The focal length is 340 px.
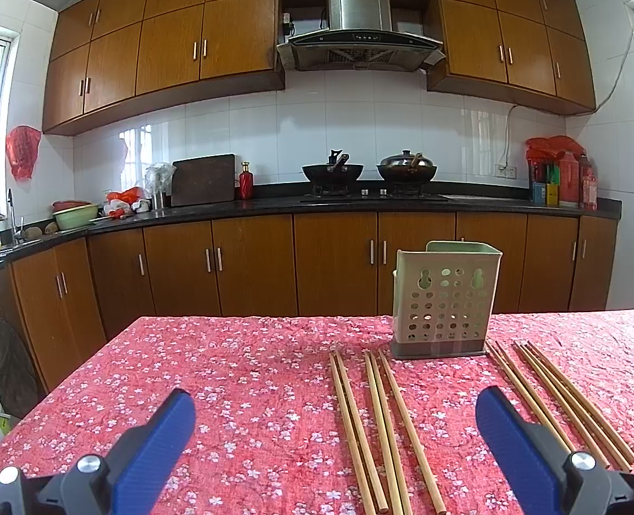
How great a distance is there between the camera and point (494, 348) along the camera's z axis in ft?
1.330

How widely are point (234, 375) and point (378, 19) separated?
1.929 meters

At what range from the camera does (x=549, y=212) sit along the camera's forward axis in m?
1.464

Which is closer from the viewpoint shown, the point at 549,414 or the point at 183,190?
the point at 549,414

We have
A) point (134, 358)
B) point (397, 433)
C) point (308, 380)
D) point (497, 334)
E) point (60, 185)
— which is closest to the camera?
point (397, 433)

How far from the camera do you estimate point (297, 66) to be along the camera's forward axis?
5.934ft

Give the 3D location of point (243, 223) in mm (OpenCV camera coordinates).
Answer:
(-335, -156, 1512)

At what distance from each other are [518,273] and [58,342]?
233.9cm

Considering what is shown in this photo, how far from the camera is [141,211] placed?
1.966 metres

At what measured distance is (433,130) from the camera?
1.950 meters

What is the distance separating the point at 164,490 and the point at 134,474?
0.211 m

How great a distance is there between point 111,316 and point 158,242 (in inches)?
21.93

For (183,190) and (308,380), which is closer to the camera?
(308,380)

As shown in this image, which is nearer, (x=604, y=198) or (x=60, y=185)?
(x=604, y=198)

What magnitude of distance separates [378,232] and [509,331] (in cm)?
107.2

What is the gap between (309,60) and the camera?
171.4cm

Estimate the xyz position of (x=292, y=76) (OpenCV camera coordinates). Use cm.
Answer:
(-16.7, -114.2, 190.7)

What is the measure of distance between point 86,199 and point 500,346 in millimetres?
2647

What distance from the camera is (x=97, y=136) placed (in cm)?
198.4

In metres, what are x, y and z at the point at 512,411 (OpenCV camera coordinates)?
(0.057, 0.044, 0.079)

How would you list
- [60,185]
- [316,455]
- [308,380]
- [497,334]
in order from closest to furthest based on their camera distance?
[316,455]
[308,380]
[497,334]
[60,185]

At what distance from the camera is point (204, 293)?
158.7cm

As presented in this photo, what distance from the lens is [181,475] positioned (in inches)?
8.84
